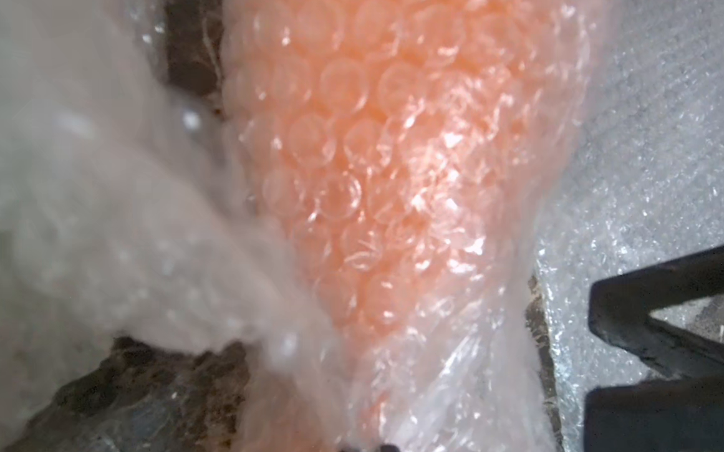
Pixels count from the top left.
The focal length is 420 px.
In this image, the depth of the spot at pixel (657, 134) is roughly 0.253 metres.
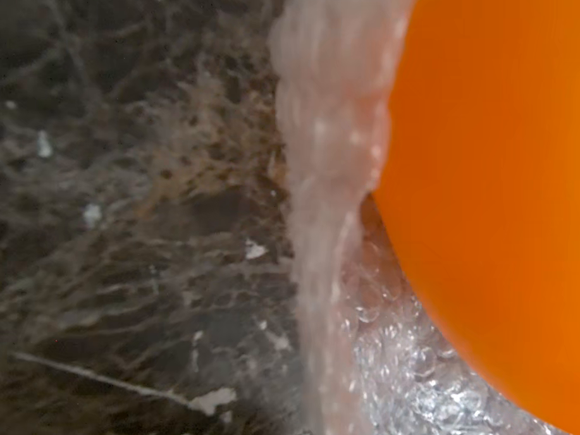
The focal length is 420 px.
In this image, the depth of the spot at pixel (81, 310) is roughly 0.088 metres.
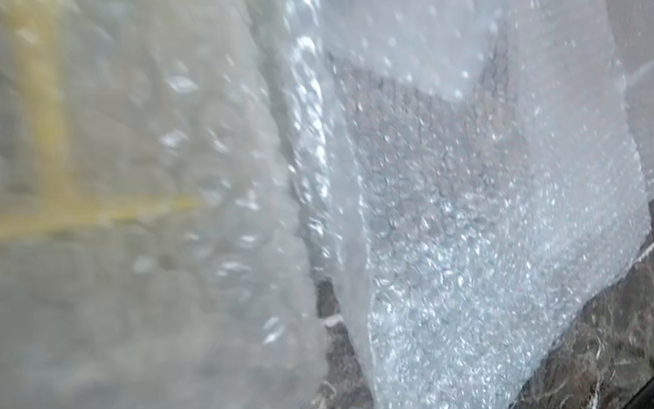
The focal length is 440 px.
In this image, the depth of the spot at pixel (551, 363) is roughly 0.293 metres.
